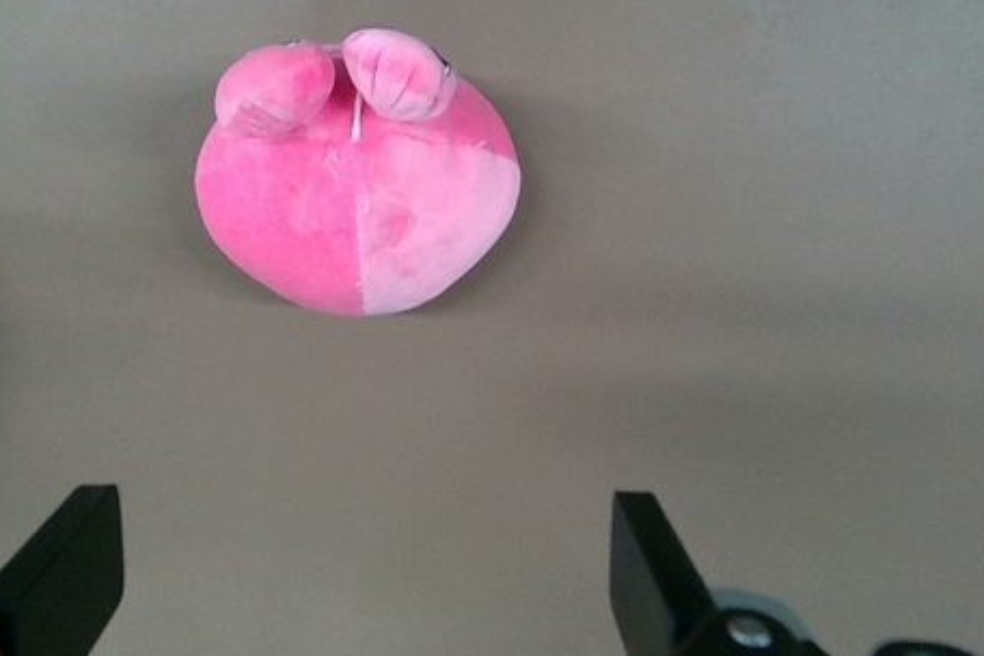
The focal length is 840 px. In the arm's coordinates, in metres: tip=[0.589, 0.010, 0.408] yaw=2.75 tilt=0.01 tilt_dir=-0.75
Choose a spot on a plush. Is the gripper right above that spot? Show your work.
Plush: pixel (354, 171)
Where the gripper would land: (411, 257)
Gap right in the picture ≈ -0.027 m
Gap up in the picture ≈ 0.049 m
Picture right, in the arm's axes = (cos(yaw), sin(yaw)) = (cos(2.75), sin(2.75)) = (-0.924, 0.382)
Picture up, in the arm's axes = (-sin(yaw), cos(yaw)) = (-0.382, -0.924)
Move = gap right × picture right + gap up × picture up = -0.027 × (-0.924, 0.382) + 0.049 × (-0.382, -0.924) = (0.006, -0.056) m
Target = tip + move = (0.589, 0.010) + (0.006, -0.056) = (0.595, -0.046) m
Distance to move = √(0.006² + (-0.056)²) = 0.056 m
Lined up (within 0.02 m)? 0.056 ≥ 0.02, so no
